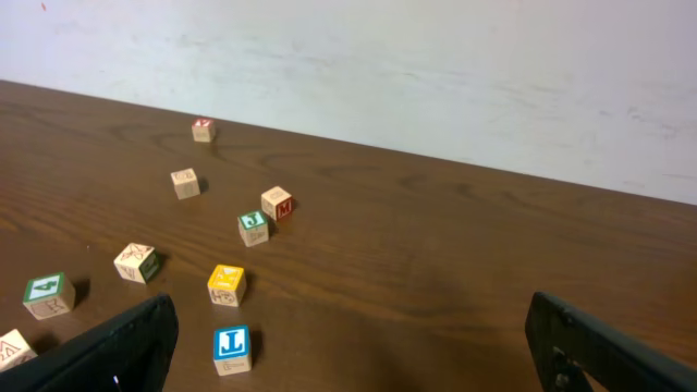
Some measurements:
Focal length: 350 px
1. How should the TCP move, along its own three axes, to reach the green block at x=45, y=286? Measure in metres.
The gripper should go 0.299 m left, 0.156 m down and 0.203 m forward.
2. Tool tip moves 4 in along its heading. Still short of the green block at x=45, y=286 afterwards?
yep
